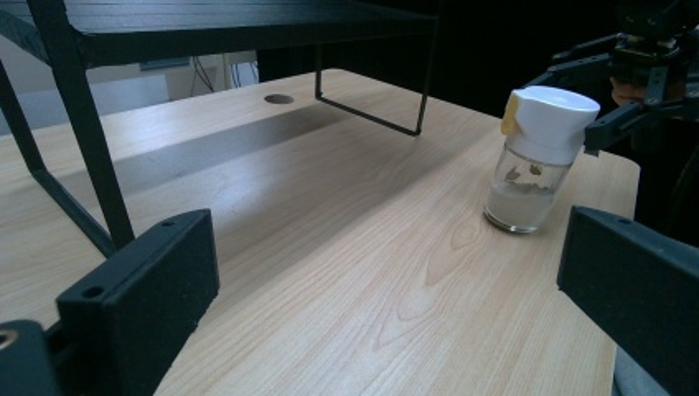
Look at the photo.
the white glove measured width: no white glove in this image
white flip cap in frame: yes
